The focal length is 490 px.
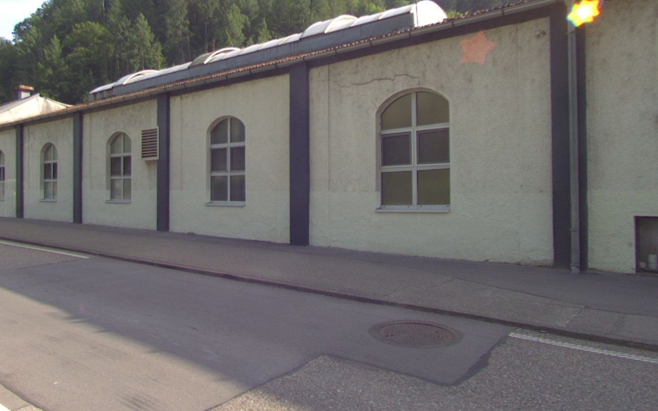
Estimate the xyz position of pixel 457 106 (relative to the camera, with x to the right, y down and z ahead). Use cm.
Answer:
(220, -168, 878)

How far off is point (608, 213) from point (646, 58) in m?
2.17

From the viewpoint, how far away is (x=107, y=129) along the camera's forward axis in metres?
15.1

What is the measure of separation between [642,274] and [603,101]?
7.94ft

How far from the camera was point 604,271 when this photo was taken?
7725mm

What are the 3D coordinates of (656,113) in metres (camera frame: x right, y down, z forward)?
(4.45, -1.25, 7.31)

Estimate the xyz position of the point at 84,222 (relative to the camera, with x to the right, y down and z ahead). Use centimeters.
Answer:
(-838, 59, 1604)

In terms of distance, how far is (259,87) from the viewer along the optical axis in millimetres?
11362

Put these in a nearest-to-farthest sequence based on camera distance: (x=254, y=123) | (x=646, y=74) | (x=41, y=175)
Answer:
(x=646, y=74)
(x=254, y=123)
(x=41, y=175)

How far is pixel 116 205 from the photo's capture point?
1481 cm

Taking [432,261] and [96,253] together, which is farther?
[96,253]

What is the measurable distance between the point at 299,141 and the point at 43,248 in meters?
6.50

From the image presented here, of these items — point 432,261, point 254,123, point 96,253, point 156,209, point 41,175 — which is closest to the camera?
point 432,261

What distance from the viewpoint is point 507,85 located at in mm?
8338

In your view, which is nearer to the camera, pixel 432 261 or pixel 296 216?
pixel 432 261

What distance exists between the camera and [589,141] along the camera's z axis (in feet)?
24.9

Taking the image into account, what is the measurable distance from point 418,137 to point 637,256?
3.73 metres

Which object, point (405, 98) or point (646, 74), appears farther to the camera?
point (405, 98)

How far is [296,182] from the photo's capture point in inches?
418

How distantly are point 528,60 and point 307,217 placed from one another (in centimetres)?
498

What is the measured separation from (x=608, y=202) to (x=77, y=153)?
1531cm

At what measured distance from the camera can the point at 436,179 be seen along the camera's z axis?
918 centimetres

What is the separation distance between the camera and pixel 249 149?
11.6m
